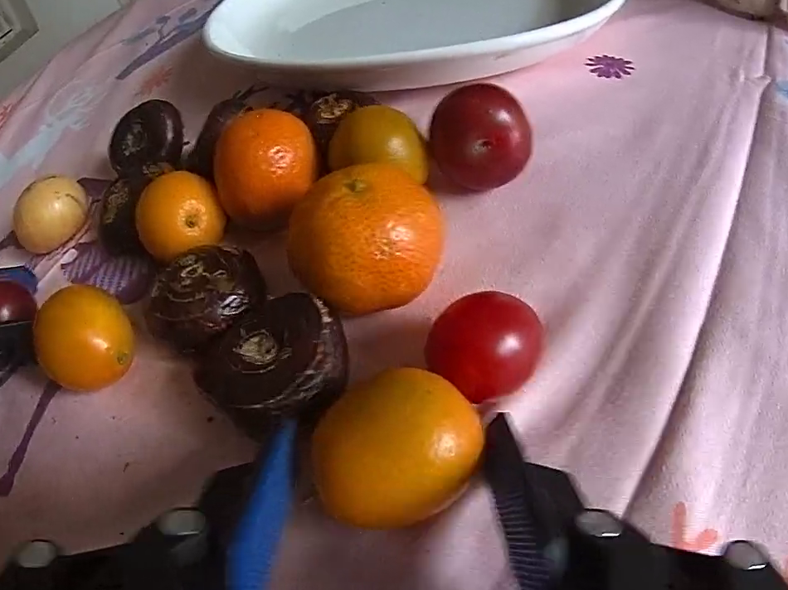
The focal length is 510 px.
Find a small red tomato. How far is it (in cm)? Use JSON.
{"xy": [483, 345], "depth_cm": 12.1}
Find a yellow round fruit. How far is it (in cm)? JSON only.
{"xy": [373, 135], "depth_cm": 16.7}
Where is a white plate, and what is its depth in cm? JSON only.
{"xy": [447, 4], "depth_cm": 28.9}
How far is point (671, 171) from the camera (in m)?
0.175
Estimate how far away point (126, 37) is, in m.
0.406
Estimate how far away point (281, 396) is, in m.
0.126
